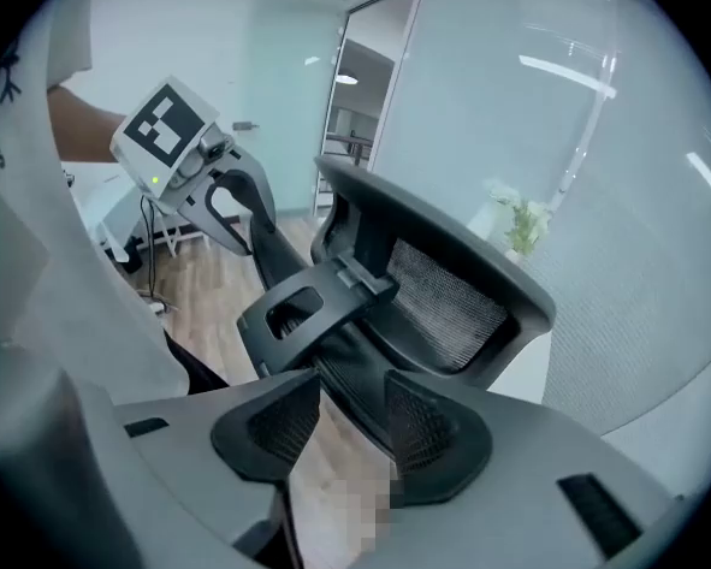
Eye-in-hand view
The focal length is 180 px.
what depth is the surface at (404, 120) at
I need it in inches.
31.5 in.
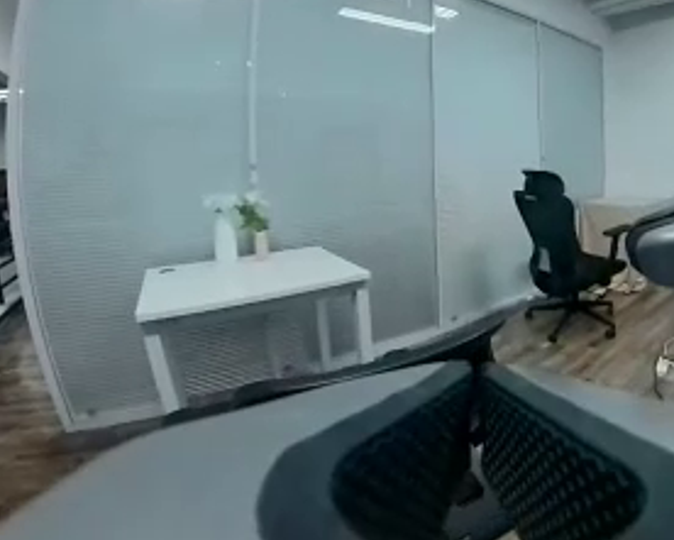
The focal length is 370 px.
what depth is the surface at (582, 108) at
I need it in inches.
97.9 in.
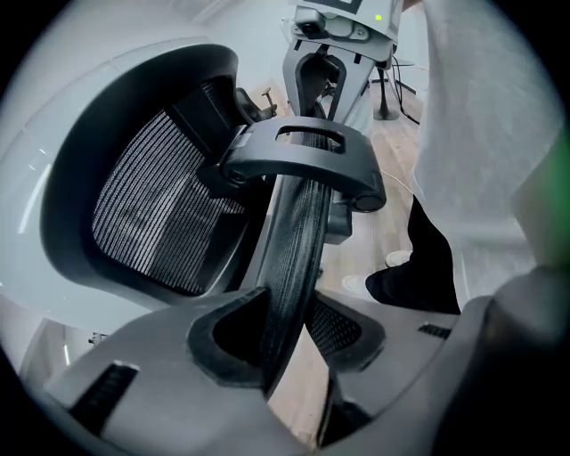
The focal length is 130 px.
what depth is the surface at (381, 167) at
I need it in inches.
37.6 in.
